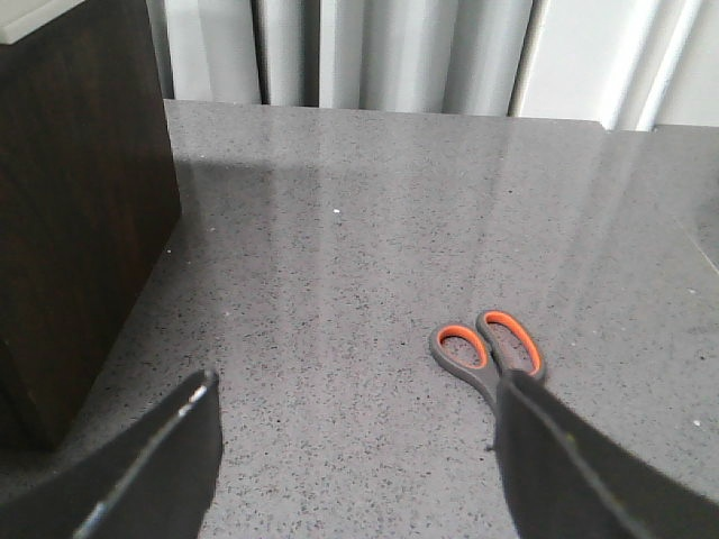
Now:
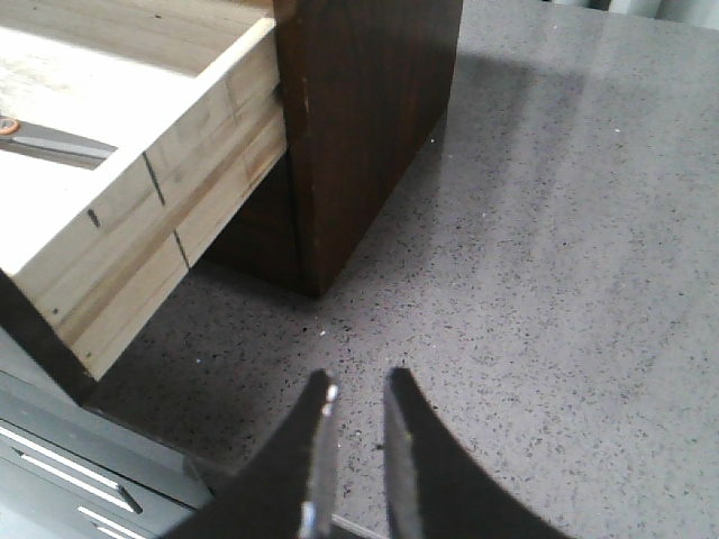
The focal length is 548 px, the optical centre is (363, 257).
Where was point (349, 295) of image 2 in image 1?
[91, 435]
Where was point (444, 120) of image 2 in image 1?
[179, 229]
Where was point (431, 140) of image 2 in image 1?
[168, 251]
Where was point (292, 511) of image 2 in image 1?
on the gripper
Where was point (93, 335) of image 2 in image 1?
out of view
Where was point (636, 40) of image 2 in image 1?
[342, 130]
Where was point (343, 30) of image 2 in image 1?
[2, 184]
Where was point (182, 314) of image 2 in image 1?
out of view
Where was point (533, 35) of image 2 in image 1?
[255, 136]
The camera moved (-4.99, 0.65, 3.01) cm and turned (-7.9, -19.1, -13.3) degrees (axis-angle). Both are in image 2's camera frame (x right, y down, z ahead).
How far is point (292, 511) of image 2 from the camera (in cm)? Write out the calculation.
In image 1: it moves with the camera, so can't triangulate
Depth ≈ 6.7 cm
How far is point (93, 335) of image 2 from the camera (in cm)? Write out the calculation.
In image 1: out of view, so can't triangulate
Depth ≈ 18.3 cm
